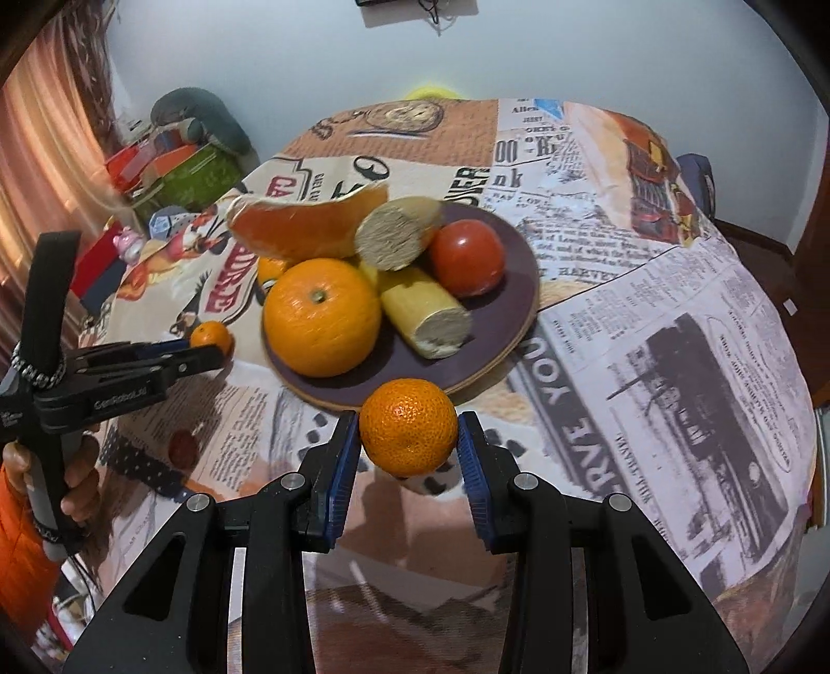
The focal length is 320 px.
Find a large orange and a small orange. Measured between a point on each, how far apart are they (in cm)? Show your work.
Large orange: pixel (321, 314), depth ≈ 15.3 cm
Small orange: pixel (407, 420), depth ≈ 10.4 cm
Offset in the image plane ≈ 5.7 cm
Depth offset = 15.3 - 10.4 = 4.9 cm
Total distance = √(offset in the image plane² + depth offset²) = √(5.7² + 4.9²) = 7.5 cm
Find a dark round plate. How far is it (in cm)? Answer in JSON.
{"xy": [506, 312], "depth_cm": 18.2}
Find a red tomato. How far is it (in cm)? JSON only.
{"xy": [465, 251], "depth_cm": 17.6}
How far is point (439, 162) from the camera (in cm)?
37.7
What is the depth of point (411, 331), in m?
0.160
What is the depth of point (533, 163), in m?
0.329
